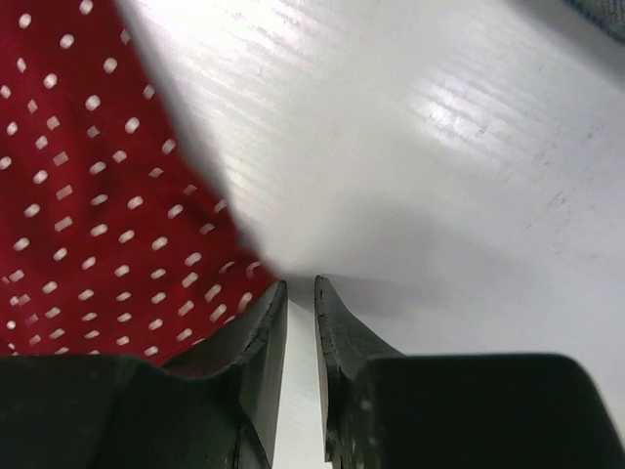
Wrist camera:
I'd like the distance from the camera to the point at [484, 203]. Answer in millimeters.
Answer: 128
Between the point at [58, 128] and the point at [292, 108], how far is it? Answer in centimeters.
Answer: 8.0
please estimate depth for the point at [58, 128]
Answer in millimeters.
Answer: 129
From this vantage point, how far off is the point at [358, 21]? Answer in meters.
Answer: 0.114
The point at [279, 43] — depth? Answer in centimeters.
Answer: 12.0
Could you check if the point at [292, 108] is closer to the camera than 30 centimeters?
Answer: yes
